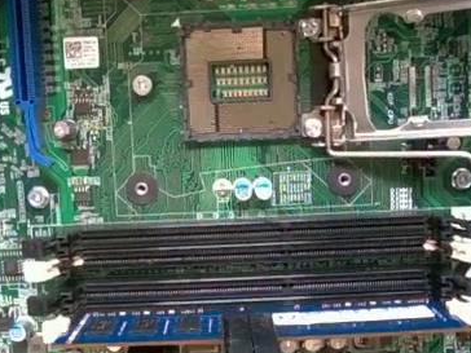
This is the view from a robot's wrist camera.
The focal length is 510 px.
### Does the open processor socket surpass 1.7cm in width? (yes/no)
yes

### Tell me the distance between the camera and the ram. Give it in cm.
Looking through the camera, the ram is about 17.7cm away.

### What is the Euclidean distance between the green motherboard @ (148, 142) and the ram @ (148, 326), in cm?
The straight-line distance between the green motherboard and the ram is 6.6cm.

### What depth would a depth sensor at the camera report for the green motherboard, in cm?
The distance between the lens and the green motherboard is 18.9cm.

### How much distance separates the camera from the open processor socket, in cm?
The distance from the camera to the open processor socket is 18.6cm.

